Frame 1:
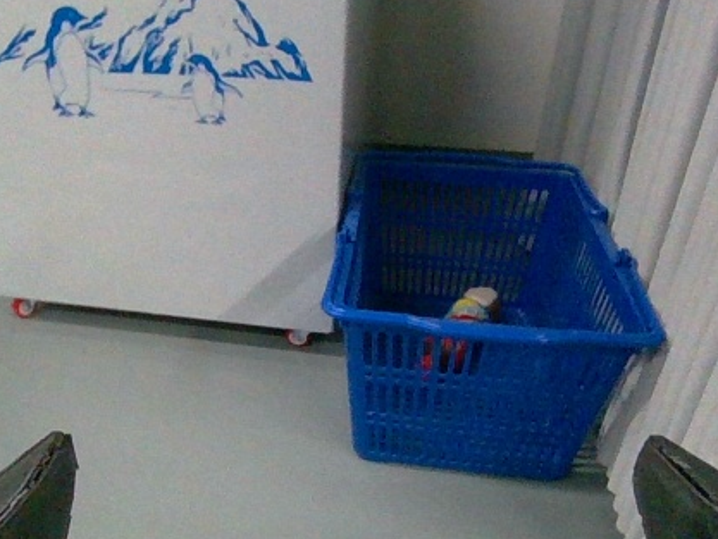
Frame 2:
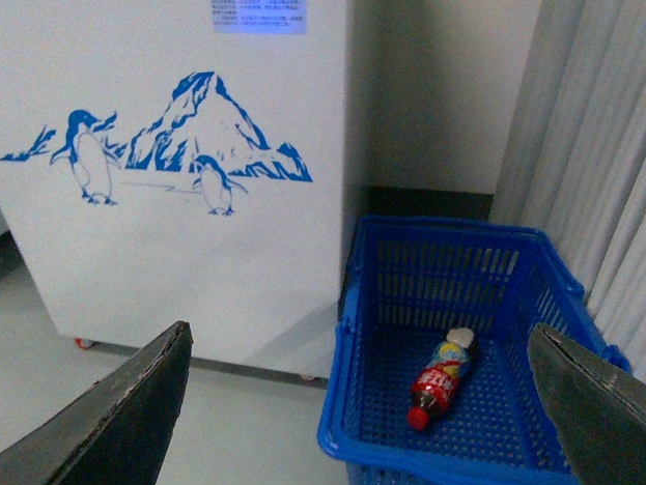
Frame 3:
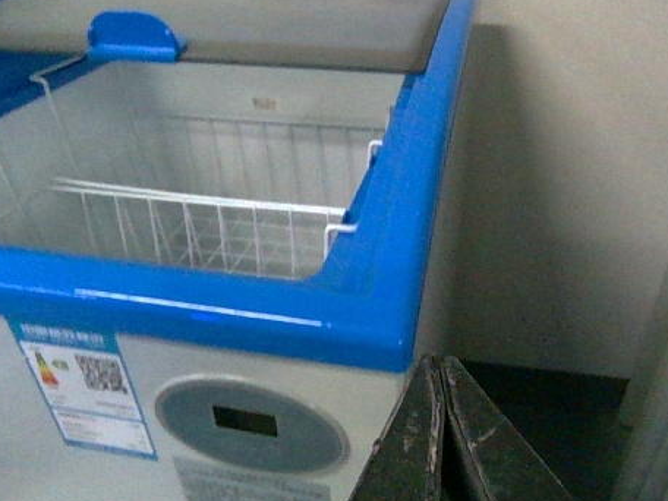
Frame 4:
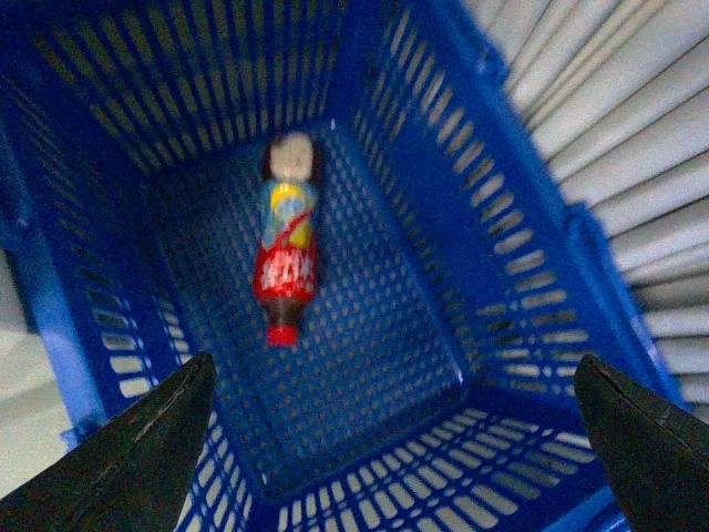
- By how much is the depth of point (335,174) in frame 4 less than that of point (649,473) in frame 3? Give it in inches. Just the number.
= 13.4
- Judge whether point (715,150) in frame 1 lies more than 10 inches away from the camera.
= Yes
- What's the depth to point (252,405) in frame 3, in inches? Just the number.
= 13.2
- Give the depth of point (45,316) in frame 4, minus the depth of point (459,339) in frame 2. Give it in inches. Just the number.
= -20.4
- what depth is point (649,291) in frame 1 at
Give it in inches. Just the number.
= 29.0
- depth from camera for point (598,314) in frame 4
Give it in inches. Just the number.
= 11.0
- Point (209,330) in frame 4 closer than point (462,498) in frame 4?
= No
